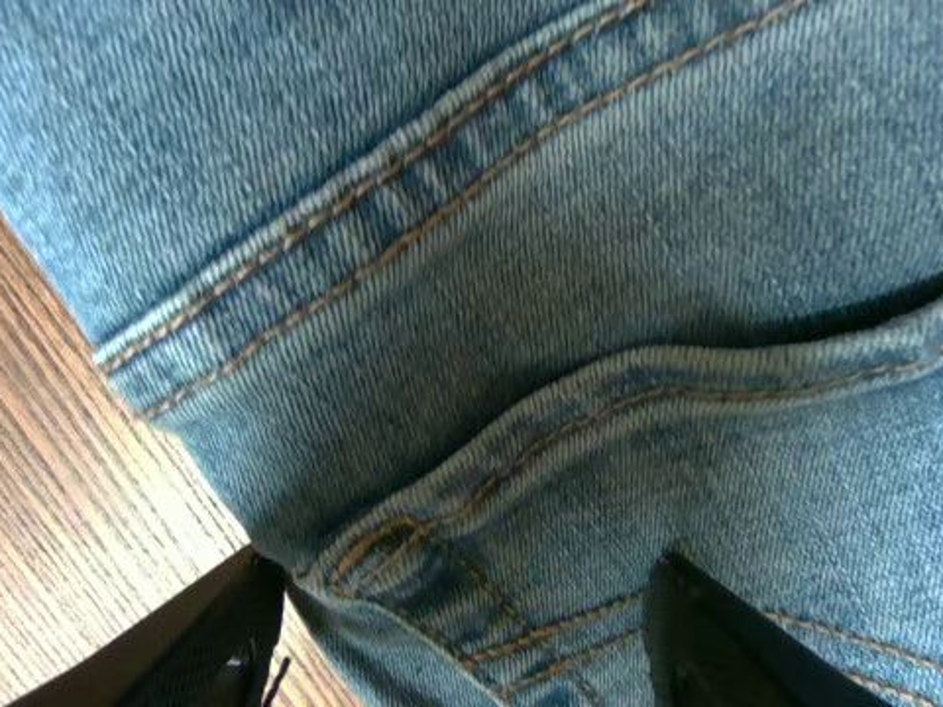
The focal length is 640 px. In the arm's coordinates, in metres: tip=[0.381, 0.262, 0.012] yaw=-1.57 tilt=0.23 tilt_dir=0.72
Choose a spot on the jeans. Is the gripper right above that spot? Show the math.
Jeans: at (576, 287)
Going straight down, the gripper lands at: (475, 529)
Gap right in the image ≈ 0.015 m
Gap up in the image ≈ 0.042 m
Image right, in the arm's axes = (cos(yaw), sin(yaw)) = (cos(-1.57), sin(-1.57)) = (0.001, -1.000)
Image up, in the arm's axes = (-sin(yaw), cos(yaw)) = (1.000, 0.001)
Move = gap right · image right + gap up · image up = 0.015 · (0.001, -1.000) + 0.042 · (1.000, 0.001) = (0.042, -0.015) m
New position = tip + move = (0.381, 0.262) + (0.042, -0.015) = (0.423, 0.247) m
Distance to move = √(0.042² + (-0.015)²) = 0.045 m
Lined up (within 0.02 m)? 0.045 ≥ 0.02, so no
